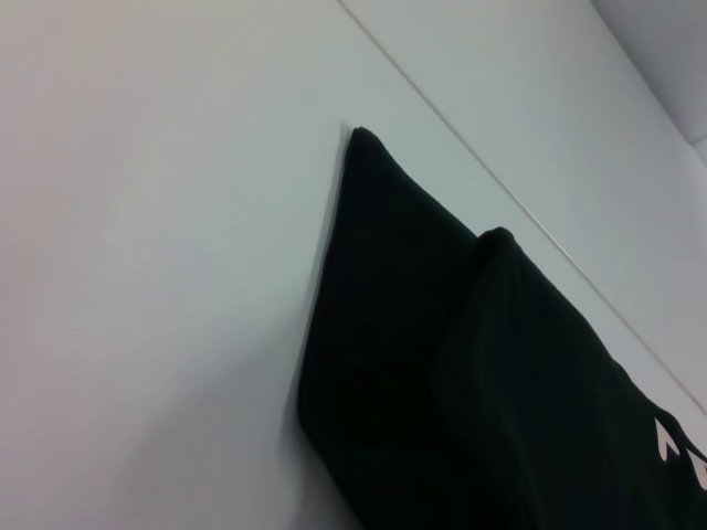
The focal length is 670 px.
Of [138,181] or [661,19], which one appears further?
[661,19]

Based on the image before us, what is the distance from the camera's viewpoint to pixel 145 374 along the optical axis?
0.166 meters

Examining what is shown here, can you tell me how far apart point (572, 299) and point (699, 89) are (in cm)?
65.9

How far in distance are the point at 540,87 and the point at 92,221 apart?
0.434 metres

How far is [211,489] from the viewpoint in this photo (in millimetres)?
167

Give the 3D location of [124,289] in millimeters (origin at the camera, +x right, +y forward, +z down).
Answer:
(-56, 172, 5)

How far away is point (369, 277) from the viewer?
0.248m

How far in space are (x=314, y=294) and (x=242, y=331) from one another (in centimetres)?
3.8

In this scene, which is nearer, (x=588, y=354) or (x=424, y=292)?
(x=424, y=292)

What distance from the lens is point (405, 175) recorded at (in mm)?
303

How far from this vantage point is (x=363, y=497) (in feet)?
0.663

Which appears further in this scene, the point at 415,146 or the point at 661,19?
the point at 661,19

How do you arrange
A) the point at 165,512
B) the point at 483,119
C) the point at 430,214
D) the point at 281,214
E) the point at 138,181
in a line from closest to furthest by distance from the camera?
1. the point at 165,512
2. the point at 138,181
3. the point at 281,214
4. the point at 430,214
5. the point at 483,119

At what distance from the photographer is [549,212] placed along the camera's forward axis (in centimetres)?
43.1

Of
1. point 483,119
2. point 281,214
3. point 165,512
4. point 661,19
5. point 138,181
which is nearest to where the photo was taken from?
point 165,512

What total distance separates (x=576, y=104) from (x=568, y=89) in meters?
0.014

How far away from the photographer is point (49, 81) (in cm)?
18.1

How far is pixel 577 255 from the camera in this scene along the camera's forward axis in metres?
0.436

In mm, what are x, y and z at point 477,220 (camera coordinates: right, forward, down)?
(68, 348, -25)

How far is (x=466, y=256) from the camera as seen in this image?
30.7cm

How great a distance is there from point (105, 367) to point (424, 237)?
0.160 meters

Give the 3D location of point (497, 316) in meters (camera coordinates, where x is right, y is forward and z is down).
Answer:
(0.068, 0.304, 0.021)

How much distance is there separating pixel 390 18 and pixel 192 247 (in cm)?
22.8
